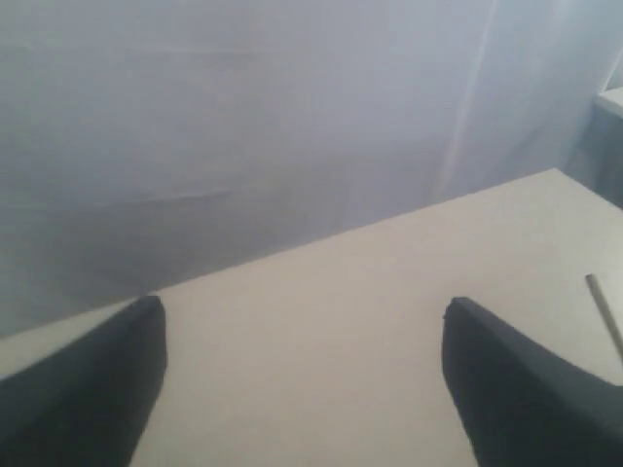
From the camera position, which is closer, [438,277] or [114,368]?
[114,368]

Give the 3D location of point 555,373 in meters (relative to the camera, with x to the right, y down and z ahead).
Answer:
(0.041, 0.027, 0.081)

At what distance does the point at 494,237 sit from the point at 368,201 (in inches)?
15.36

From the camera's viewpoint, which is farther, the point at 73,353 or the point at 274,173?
the point at 274,173

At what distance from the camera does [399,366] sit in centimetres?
53.5

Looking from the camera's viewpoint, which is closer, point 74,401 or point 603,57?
point 74,401

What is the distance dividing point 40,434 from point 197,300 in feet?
1.747

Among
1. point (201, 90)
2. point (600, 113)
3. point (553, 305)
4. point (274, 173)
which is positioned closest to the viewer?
point (553, 305)

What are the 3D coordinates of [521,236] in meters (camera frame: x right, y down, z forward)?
(0.322, 0.038, 0.735)

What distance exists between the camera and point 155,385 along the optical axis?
0.112 metres

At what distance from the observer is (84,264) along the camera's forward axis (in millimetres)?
864

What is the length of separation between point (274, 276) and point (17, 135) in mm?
417

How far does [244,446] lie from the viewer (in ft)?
1.482

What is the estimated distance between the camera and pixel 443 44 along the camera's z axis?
2.918ft

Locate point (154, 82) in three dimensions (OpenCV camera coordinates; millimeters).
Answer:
(-232, -193, 717)

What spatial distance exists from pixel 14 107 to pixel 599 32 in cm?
114.6

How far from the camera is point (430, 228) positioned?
0.732 m

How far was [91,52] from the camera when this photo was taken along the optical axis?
0.654m

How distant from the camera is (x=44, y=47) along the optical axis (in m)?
0.626

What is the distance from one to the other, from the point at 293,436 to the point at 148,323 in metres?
0.407

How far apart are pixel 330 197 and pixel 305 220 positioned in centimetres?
7.4

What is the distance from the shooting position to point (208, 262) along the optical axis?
99.5 cm

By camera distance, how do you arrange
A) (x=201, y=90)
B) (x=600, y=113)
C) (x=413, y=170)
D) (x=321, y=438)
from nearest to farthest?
(x=321, y=438) → (x=201, y=90) → (x=413, y=170) → (x=600, y=113)
